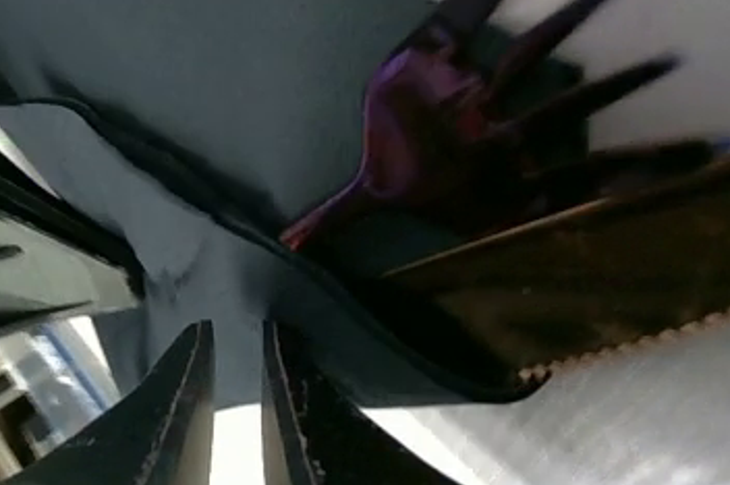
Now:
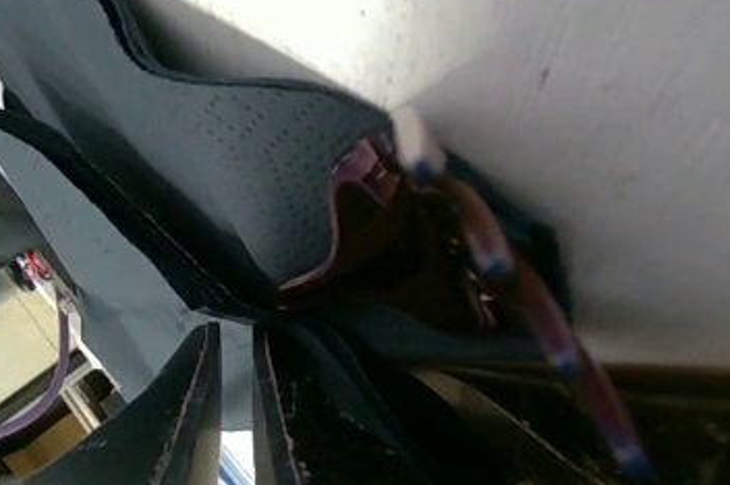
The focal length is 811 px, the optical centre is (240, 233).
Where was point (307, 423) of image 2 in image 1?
on the gripper
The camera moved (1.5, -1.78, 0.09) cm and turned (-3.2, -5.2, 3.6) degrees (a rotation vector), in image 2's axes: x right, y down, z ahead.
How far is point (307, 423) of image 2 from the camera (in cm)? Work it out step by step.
In image 1: it moves with the camera, so can't triangulate
Depth by eye ≈ 9.5 cm
